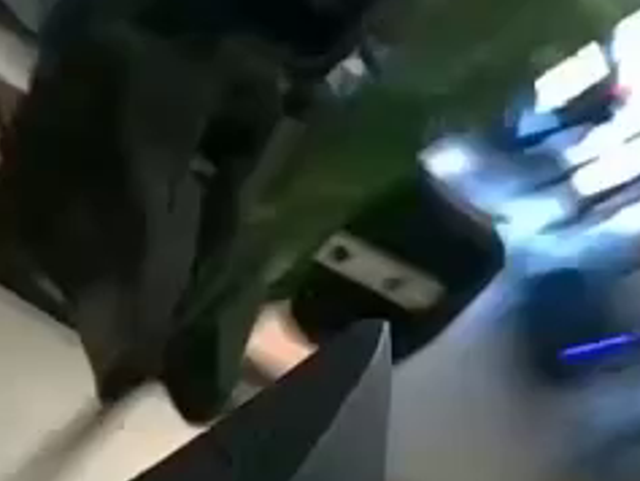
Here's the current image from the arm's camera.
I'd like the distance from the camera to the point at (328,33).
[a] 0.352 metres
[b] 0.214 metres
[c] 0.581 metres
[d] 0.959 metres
b
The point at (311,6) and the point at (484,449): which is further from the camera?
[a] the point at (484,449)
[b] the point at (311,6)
a
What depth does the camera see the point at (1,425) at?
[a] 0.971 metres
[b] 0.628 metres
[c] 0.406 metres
b
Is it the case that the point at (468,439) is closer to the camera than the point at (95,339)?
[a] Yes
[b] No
b
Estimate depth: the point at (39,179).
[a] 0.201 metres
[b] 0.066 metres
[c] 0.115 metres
a
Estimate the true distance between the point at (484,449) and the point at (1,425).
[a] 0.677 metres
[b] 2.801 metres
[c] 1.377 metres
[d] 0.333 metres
b
